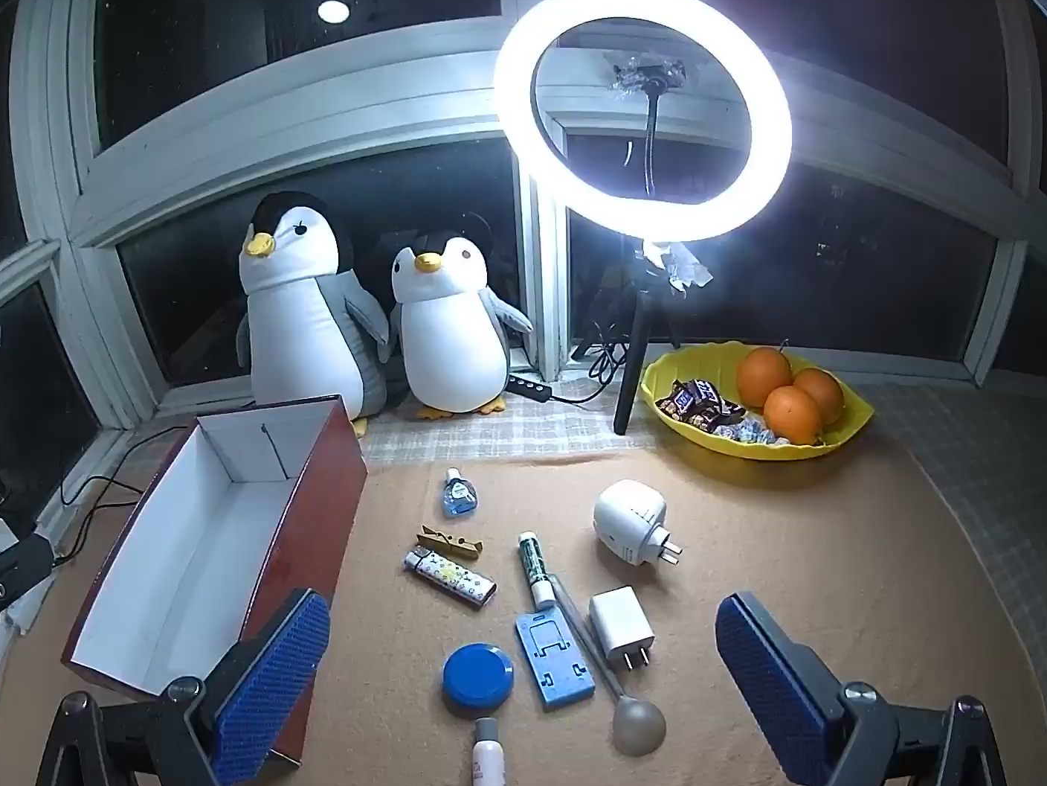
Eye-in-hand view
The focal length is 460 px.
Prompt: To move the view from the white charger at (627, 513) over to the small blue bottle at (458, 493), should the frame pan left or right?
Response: left

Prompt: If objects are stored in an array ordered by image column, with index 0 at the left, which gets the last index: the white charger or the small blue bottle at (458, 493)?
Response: the white charger

